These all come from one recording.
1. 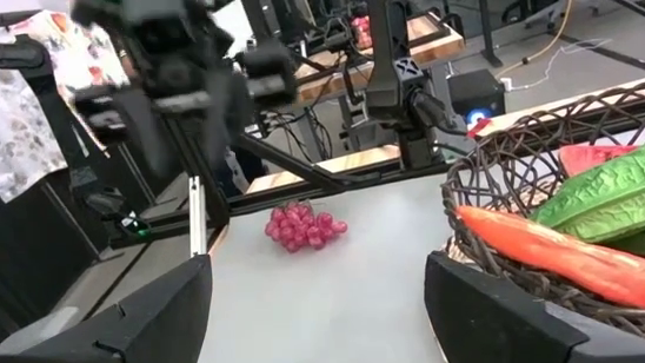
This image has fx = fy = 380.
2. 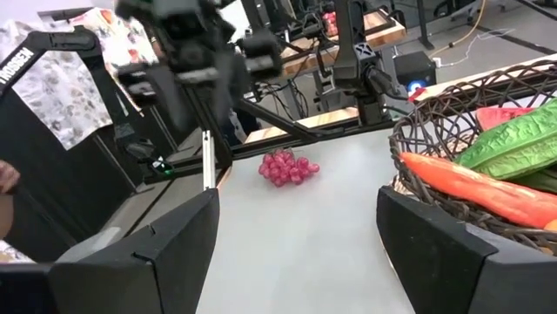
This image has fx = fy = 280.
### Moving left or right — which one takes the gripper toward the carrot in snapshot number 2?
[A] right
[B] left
[A] right

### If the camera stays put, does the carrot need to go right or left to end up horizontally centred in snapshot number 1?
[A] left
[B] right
[A] left

